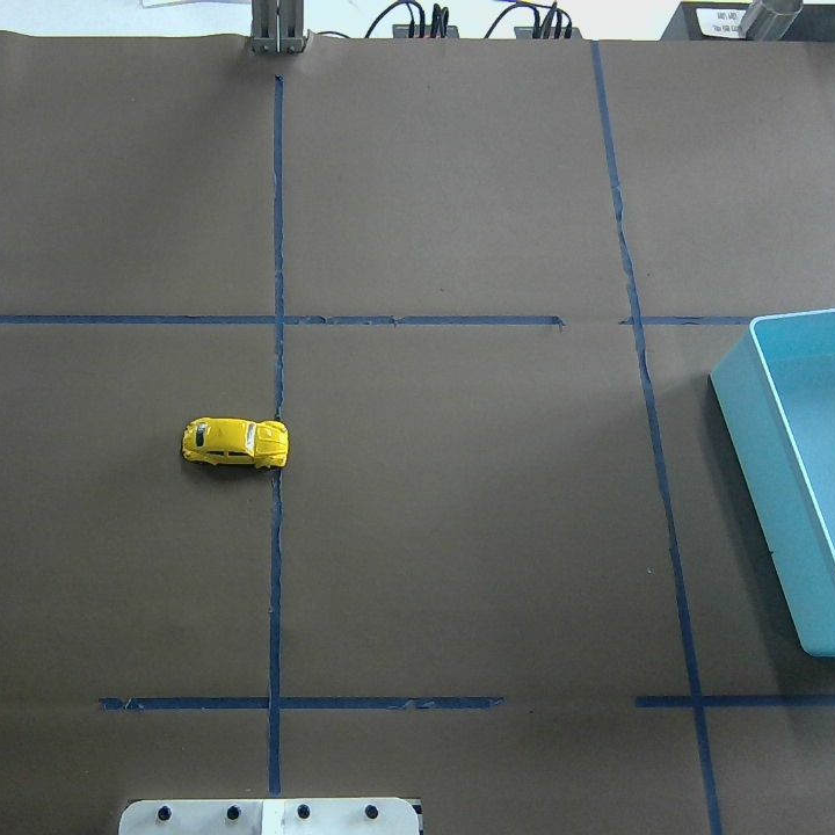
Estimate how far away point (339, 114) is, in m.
0.998
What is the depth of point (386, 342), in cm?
89.1
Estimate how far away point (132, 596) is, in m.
0.790
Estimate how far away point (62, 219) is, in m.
0.939
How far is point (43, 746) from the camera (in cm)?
73.9
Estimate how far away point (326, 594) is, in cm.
79.1
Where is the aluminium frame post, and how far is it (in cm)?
(276, 26), 98.9 cm
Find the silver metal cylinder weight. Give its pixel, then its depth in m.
(767, 20), 1.079 m
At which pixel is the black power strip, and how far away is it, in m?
(554, 27), 1.125 m
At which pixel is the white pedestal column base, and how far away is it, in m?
(202, 815), 0.708 m
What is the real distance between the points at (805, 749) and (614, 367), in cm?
40.5
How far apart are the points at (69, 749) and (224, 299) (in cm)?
48.1
